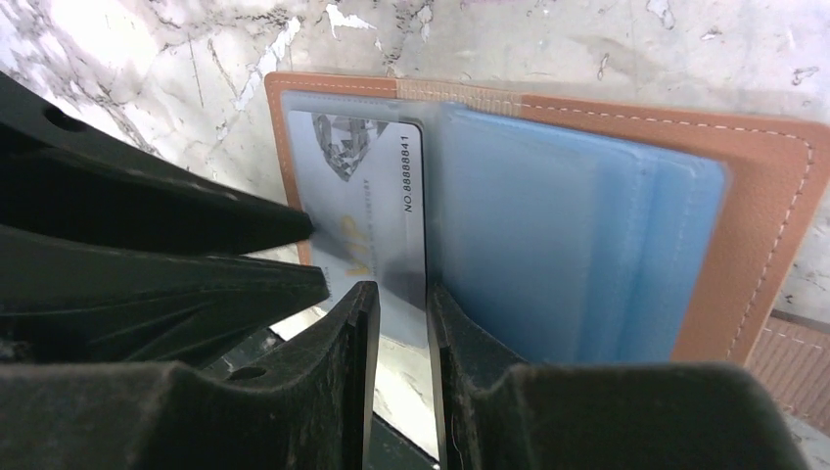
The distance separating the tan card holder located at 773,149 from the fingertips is 10.7 cm.
